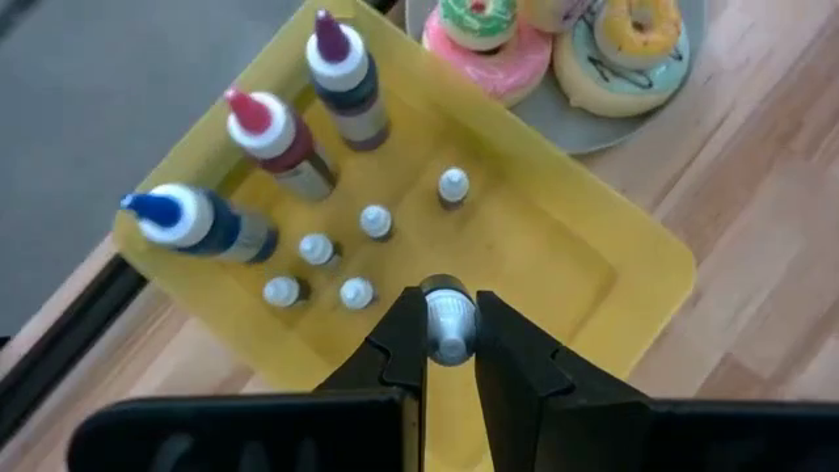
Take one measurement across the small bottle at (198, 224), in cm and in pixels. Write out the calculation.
True span ≈ 3.1 cm
Edge pixels: (192, 253), (206, 190)
Span in pixels = √((206 − 192)² + (253 − 190)²) = 65 px
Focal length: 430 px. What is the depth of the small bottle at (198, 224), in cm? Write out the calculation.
Depth = focal length × true span ÷ span in pixels = 430 × 3.1 ÷ 65 = 20.5 cm
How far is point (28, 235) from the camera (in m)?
1.140
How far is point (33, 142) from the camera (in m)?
1.175
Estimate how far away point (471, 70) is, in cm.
25.9
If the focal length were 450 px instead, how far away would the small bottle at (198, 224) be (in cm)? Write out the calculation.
Depth = focal length × true span ÷ span in pixels = 450 × 3.1 ÷ 65 = 21.5 cm
